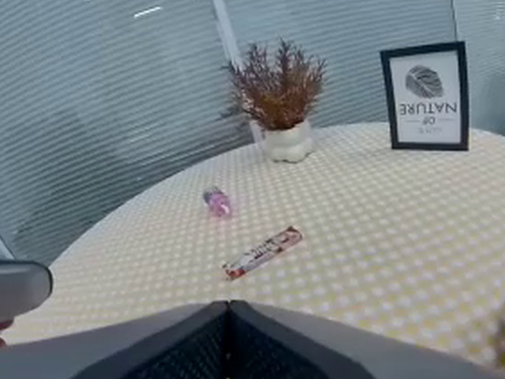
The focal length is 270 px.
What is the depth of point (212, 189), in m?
0.508
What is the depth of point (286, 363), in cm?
6.4
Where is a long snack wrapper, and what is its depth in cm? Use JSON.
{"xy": [263, 248], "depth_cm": 36.4}
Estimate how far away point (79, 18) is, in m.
0.703
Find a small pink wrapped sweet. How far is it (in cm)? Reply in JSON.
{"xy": [218, 198], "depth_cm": 49.0}
